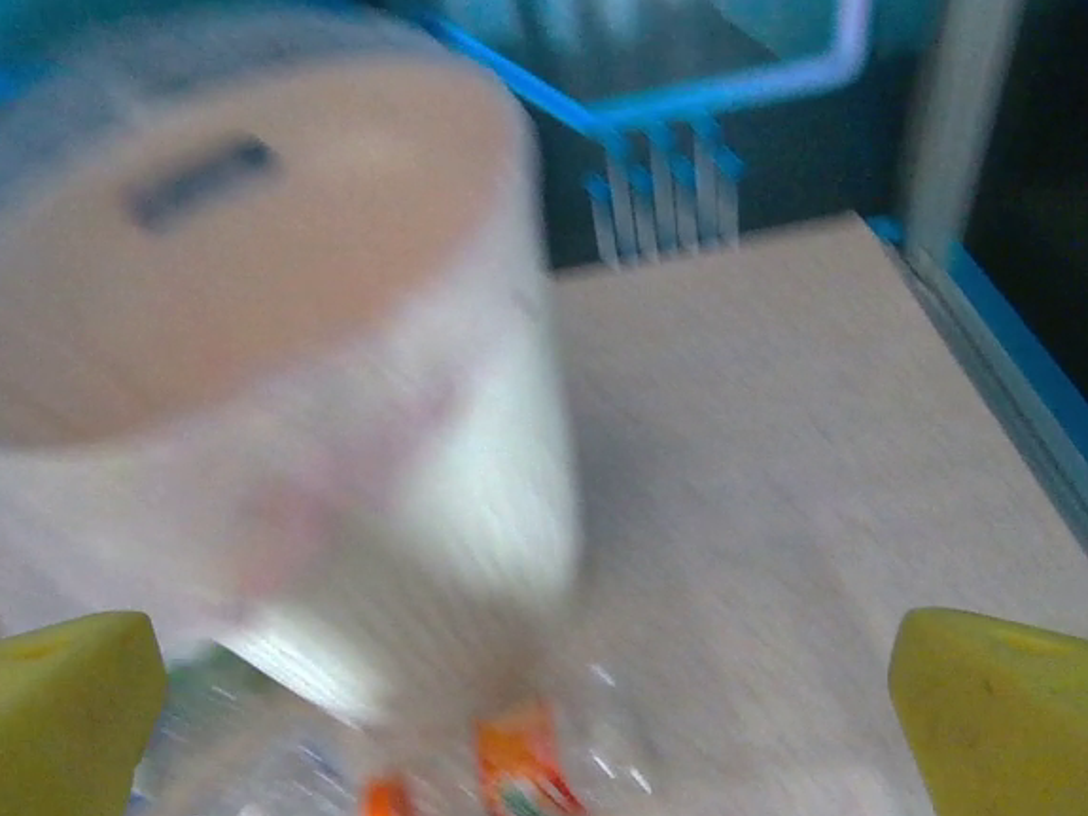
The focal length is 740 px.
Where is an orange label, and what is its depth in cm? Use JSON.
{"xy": [523, 784], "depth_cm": 35.6}
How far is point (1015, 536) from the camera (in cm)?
43.9
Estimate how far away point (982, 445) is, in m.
0.48
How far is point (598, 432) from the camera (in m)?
0.56
